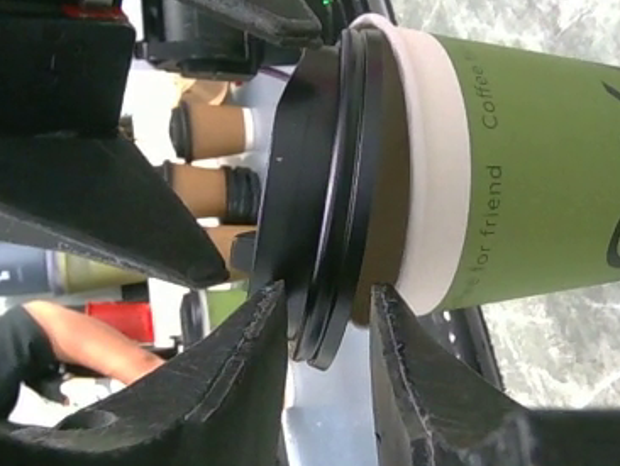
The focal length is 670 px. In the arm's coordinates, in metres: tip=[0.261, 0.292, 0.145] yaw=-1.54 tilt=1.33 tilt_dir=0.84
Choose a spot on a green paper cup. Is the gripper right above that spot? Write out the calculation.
Green paper cup: at (566, 173)
Where the gripper would land: (343, 294)
Offset right in the image ≈ 0.004 m
Offset up in the image ≈ 0.026 m
Image right, in the arm's axes = (cos(yaw), sin(yaw)) = (cos(-1.54), sin(-1.54)) = (0.031, -1.000)
Image up, in the arm's axes = (-sin(yaw), cos(yaw)) = (1.000, 0.031)
Move = offset right · image right + offset up · image up = 0.004 · (0.031, -1.000) + 0.026 · (1.000, 0.031) = (0.026, -0.003) m
New position = tip + move = (0.261, 0.292) + (0.026, -0.003) = (0.287, 0.289) m
Length of the move = √(0.026² + (-0.003)²) = 0.026 m
Lined up (within 0.02 m)? 0.026 ≥ 0.02, so no
